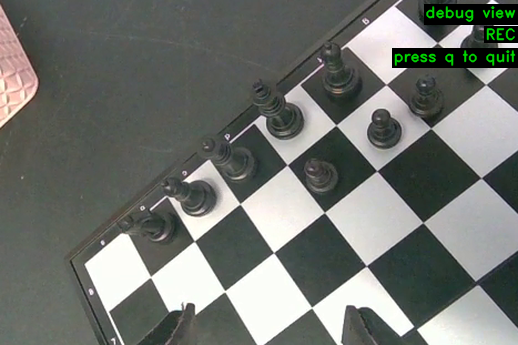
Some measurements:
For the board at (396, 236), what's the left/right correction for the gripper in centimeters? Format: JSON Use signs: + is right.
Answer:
{"right_cm": 5.8}
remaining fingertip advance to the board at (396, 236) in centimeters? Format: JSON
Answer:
{"answer_cm": 9.3}
